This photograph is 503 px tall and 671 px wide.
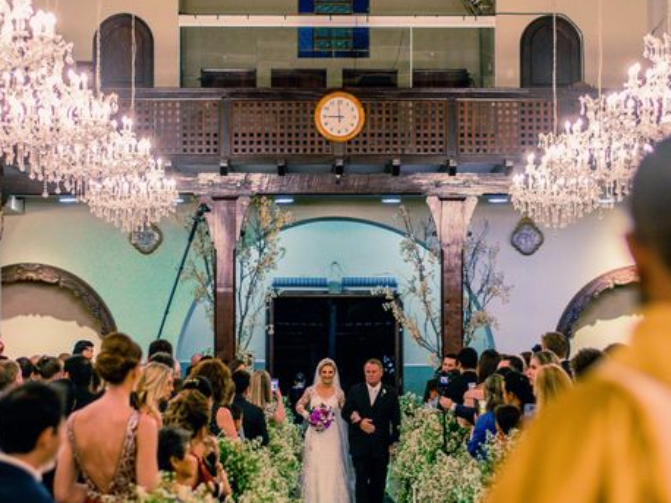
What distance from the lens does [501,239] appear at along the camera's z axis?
2264 cm

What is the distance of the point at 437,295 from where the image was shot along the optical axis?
24.3 meters

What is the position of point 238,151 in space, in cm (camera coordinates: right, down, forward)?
(-144, -148, 1994)

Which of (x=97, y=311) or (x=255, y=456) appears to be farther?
(x=97, y=311)

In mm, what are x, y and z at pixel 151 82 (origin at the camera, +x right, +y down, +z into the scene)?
(-3059, -2801, 22392)

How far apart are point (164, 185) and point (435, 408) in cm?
520

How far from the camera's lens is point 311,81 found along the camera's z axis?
22255mm

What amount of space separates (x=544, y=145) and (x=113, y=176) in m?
5.35

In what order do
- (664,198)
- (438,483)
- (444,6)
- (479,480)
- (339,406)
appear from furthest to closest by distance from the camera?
(444,6)
(339,406)
(438,483)
(479,480)
(664,198)

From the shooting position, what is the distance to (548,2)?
2272cm

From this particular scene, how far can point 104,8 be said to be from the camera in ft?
74.4

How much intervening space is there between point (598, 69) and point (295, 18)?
5240mm

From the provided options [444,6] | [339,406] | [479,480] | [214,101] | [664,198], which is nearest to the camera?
[664,198]

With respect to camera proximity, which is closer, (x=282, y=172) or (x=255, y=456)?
(x=255, y=456)

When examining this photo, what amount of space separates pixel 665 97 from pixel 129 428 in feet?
29.6

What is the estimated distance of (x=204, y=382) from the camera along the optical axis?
816 centimetres

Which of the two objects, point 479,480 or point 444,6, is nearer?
point 479,480

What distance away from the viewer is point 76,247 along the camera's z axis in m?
22.4

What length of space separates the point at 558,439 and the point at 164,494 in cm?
378

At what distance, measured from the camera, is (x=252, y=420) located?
35.9 ft

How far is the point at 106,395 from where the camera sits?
618 cm

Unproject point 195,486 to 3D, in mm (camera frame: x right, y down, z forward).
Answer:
(-723, 1211, 6903)

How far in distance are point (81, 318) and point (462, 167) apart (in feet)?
22.7
